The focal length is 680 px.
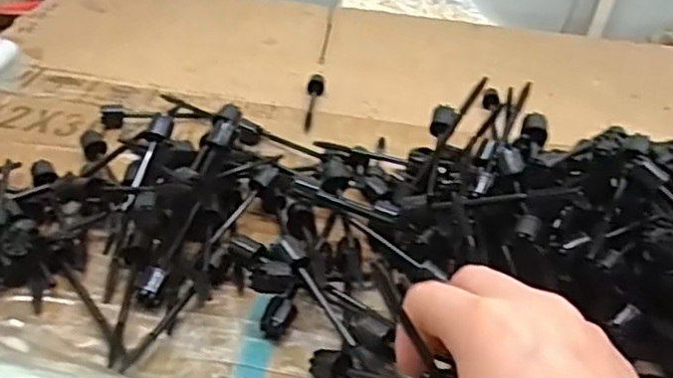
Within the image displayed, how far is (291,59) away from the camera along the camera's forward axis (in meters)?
0.627

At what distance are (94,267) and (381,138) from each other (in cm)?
23.3

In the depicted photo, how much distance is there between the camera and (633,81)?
674 mm

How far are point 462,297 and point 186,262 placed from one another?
6.84 inches

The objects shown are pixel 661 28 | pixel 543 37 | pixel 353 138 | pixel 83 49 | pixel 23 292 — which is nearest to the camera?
pixel 23 292

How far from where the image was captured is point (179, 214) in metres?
0.363

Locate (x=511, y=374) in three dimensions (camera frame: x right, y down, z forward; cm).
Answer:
(5.3, 5.6, 20.8)

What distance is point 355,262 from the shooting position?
0.365 m

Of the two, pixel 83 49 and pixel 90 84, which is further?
pixel 83 49

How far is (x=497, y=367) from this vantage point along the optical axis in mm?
211

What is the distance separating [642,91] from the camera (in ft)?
2.147

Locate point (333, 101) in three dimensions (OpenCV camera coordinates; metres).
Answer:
(-0.003, -0.071, 0.551)

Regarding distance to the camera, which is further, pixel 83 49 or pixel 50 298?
pixel 83 49

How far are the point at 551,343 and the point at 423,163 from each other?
0.618ft

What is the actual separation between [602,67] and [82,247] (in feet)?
1.819

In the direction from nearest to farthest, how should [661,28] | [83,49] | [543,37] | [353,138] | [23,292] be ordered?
[23,292], [353,138], [83,49], [543,37], [661,28]

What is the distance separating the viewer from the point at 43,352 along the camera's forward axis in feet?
0.969

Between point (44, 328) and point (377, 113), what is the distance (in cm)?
31.6

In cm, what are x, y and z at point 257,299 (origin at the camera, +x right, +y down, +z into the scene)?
(-4.0, 5.6, 34.4)

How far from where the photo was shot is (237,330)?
1.069 feet

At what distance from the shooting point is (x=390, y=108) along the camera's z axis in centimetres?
55.7

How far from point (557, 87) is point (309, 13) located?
0.908 ft

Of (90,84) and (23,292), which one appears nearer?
(23,292)
